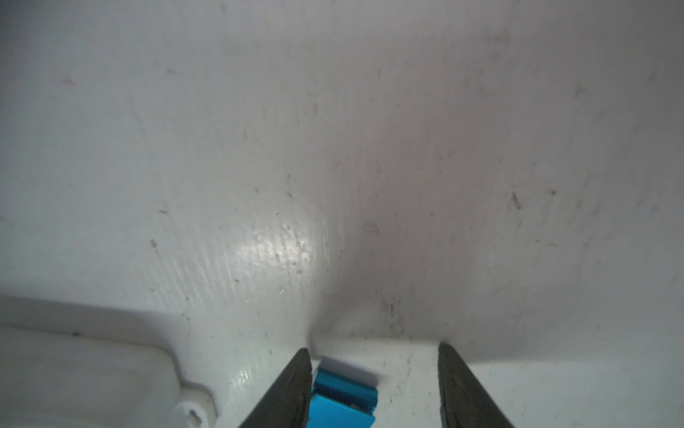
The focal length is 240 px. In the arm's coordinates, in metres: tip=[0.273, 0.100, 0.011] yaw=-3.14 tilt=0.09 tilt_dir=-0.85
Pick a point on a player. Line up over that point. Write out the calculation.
Player: at (340, 400)
Spot straight below the gripper: (356, 346)
Error right in the picture ≈ -0.005 m
Error up in the picture ≈ -0.016 m
Picture right, in the arm's axes = (cos(yaw), sin(yaw)) = (cos(-3.14), sin(-3.14)) = (-1.000, -0.002)
Picture up, in the arm's axes = (-sin(yaw), cos(yaw)) = (0.002, -1.000)
Move = error right × picture right + error up × picture up = -0.005 × (-1.000, -0.002) + (-0.016) × (0.002, -1.000) = (0.005, 0.016) m
New position = tip + move = (0.273, 0.100) + (0.005, 0.016) = (0.278, 0.116) m
Distance to move = √(0.005² + 0.016²) = 0.017 m
Already lined up (within 0.02 m)? 0.017 < 0.02, so yes
